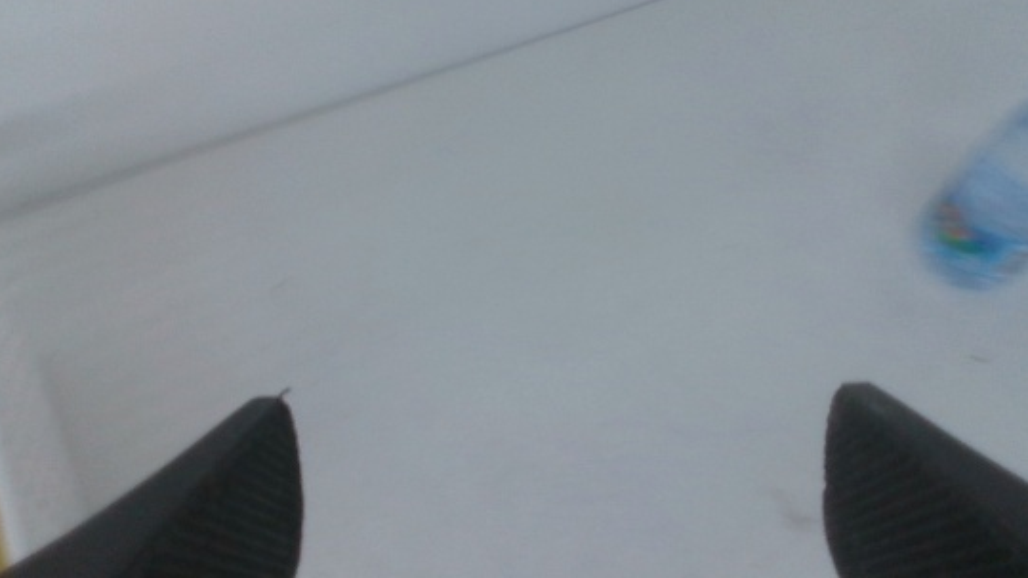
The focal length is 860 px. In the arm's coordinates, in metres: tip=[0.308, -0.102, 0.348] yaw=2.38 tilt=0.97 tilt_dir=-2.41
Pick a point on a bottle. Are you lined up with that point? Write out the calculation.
Bottle: pixel (1027, 168)
Spot straight below the gripper: below the image
Gap right in the image ~ 0.267 m
Gap up in the image ~ 0.226 m
Image right, in the arm's axes = (cos(yaw), sin(yaw)) = (cos(2.38), sin(2.38)) = (-0.724, 0.690)
Image up, in the arm's axes = (-sin(yaw), cos(yaw)) = (-0.690, -0.724)
Move = gap right * image right + gap up * image up = 0.267 * (-0.724, 0.690) + 0.226 * (-0.690, -0.724) = (-0.349, 0.021) m
Goal = tip + move = (0.308, -0.102) + (-0.349, 0.021) = (-0.041, -0.081) m
Length of the move = sqrt((-0.349)**2 + 0.021**2) = 0.350 m
Lined up (within 0.02 m)? 0.350 >= 0.02, so no
